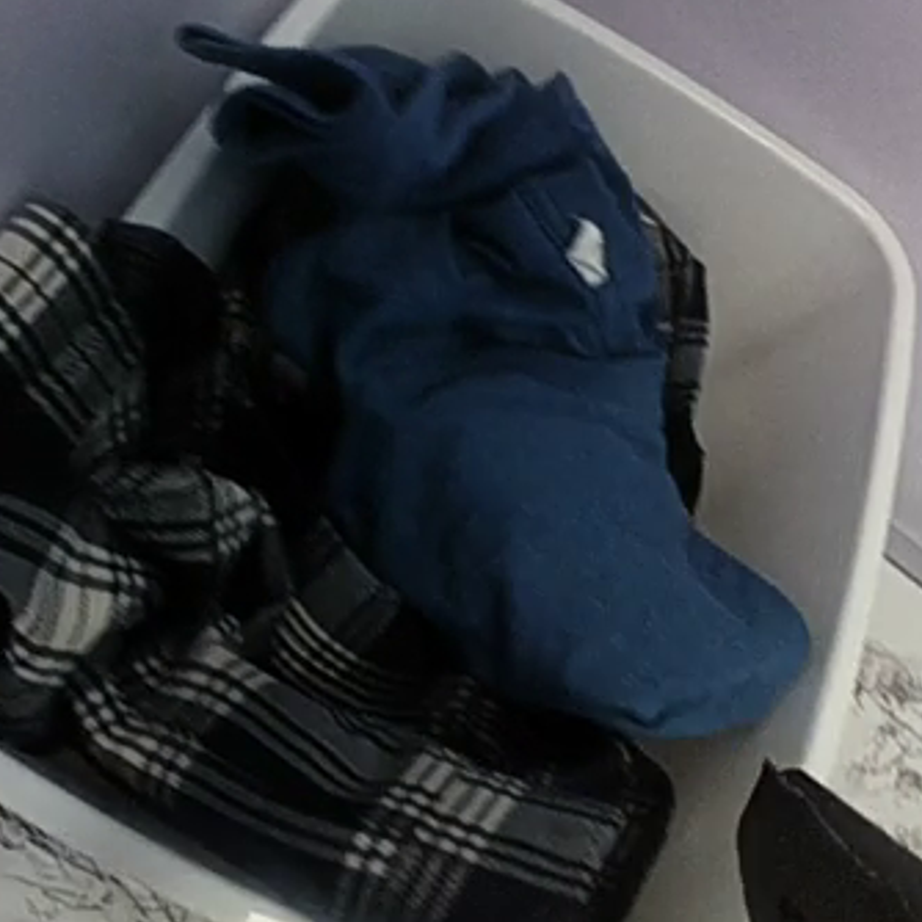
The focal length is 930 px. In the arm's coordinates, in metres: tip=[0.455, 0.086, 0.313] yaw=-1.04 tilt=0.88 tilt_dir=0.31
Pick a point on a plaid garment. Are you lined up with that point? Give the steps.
Plaid garment: pixel (448, 826)
Going straight down, the gripper lands at: (234, 799)
Gap right in the picture ≈ 0.046 m
Gap up in the picture ≈ -0.006 m
Picture right, in the arm's axes = (cos(yaw), sin(yaw)) = (cos(-1.04), sin(-1.04)) = (0.506, -0.862)
Picture up, in the arm's axes = (-sin(yaw), cos(yaw)) = (0.862, 0.506)
Move = gap right × picture right + gap up × picture up = 0.046 × (0.506, -0.862) + (-0.006) × (0.862, 0.506) = (0.018, -0.043) m
New position = tip + move = (0.455, 0.086) + (0.018, -0.043) = (0.473, 0.043) m
Length of the move = √(0.018² + (-0.043)²) = 0.047 m
Lined up (within 0.02 m)? 0.047 ≥ 0.02, so no
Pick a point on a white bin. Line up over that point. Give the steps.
White bin: pixel (810, 274)
Going straight down, the gripper lands at: (234, 799)
Gap right in the picture ≈ 0.256 m
Gap up in the picture ≈ 0.202 m
Picture right, in the arm's axes = (cos(yaw), sin(yaw)) = (cos(-1.04), sin(-1.04)) = (0.506, -0.862)
Picture up, in the arm's axes = (-sin(yaw), cos(yaw)) = (0.862, 0.506)
Move = gap right × picture right + gap up × picture up = 0.256 × (0.506, -0.862) + 0.202 × (0.862, 0.506) = (0.304, -0.118) m
New position = tip + move = (0.455, 0.086) + (0.304, -0.118) = (0.759, -0.032) m
Length of the move = √(0.304² + (-0.118)²) = 0.326 m
Lined up before the move (within 0.02 m)? 0.326 ≥ 0.02, so no
